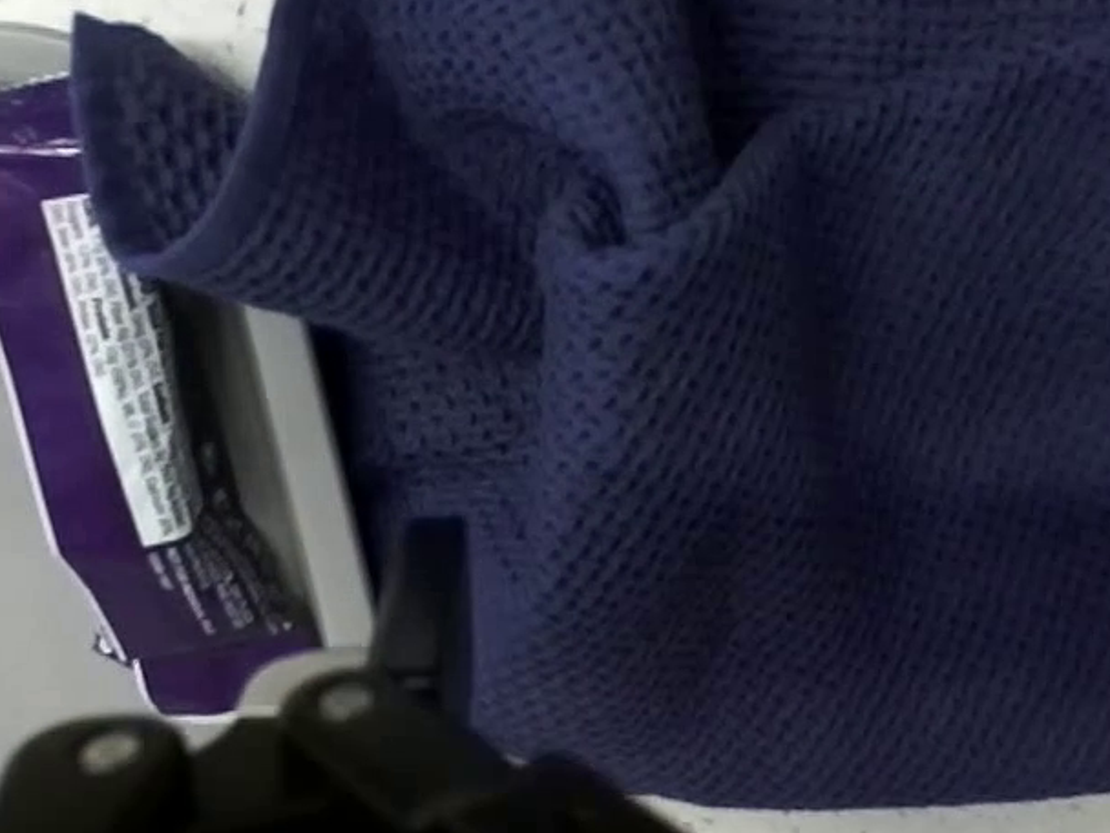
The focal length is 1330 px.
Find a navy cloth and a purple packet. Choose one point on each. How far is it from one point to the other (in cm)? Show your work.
Navy cloth: at (910, 174), depth ≈ 25.9 cm
Purple packet: at (156, 539), depth ≈ 27.0 cm
Offset across the image ≈ 16.6 cm
Depth offset = 27.0 - 25.9 = 1.1 cm
Total distance = sqrt(offset across the image^2 + depth offset^2) = sqrt(16.6^2 + 1.1^2) = 16.6 cm
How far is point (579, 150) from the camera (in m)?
0.230
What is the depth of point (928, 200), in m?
0.260
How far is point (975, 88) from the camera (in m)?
0.253
